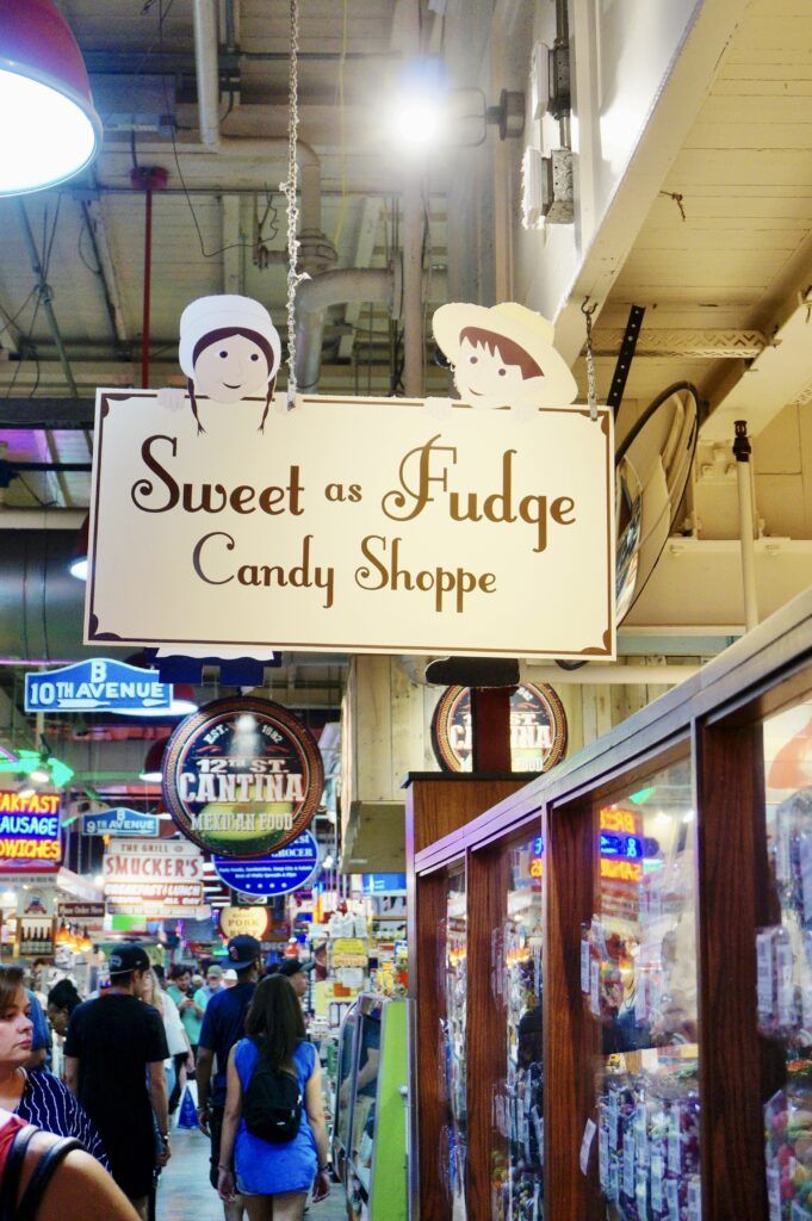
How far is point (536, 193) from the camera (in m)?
3.393
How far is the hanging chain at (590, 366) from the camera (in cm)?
351.0
